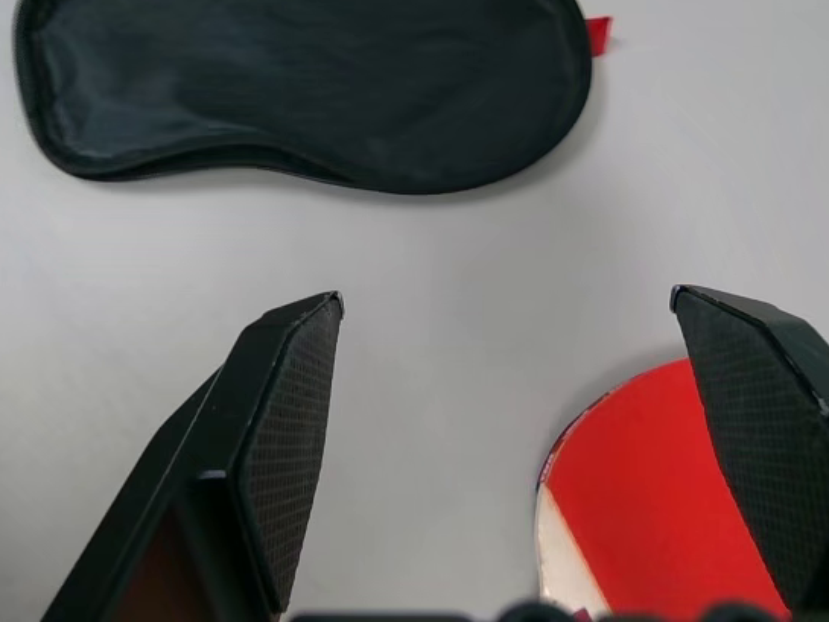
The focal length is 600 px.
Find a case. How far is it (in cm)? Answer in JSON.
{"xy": [399, 50], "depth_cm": 29.5}
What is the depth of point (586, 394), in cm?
25.5
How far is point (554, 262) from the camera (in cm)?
27.4
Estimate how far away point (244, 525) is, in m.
0.062
